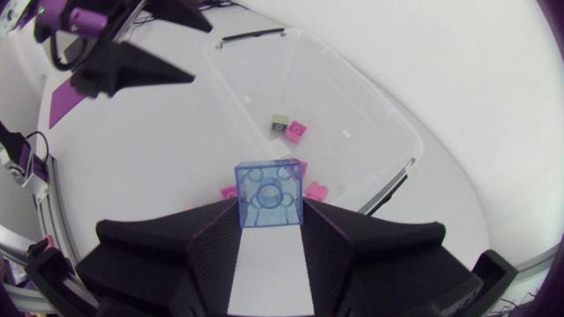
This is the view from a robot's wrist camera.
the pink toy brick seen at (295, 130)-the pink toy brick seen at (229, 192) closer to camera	the pink toy brick seen at (229, 192)
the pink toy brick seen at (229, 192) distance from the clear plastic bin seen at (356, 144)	0.21 meters
